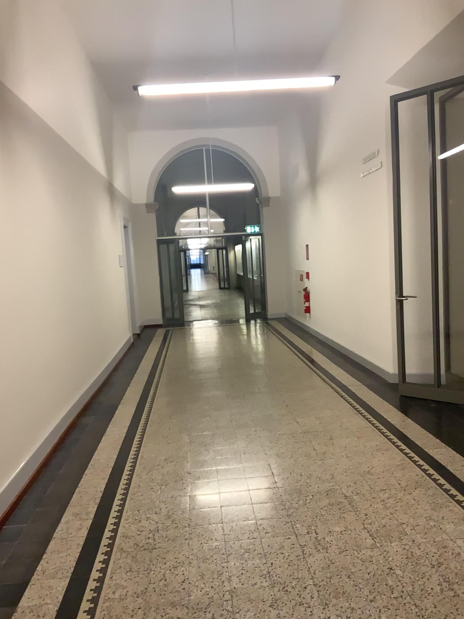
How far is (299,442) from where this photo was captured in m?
4.27

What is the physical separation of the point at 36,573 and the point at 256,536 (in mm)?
1166

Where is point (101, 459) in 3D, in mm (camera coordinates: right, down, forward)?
(-1035, 1253, 4125)

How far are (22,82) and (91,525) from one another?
361 centimetres

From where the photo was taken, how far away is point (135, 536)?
9.67 ft

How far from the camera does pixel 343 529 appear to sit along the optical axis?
2893 millimetres

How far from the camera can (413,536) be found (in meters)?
2.78

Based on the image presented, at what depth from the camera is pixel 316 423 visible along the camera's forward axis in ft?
15.4

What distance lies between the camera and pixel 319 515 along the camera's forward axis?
3.07 meters

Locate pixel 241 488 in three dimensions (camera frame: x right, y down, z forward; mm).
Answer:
(72, 1254, 3484)

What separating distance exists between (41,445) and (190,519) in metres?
1.56

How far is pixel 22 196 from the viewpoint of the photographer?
160 inches

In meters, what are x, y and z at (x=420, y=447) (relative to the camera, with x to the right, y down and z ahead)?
(1.46, 1.12, 3.98)

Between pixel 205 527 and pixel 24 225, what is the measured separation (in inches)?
105

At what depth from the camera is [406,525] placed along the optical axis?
290 centimetres

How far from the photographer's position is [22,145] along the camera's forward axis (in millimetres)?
4082
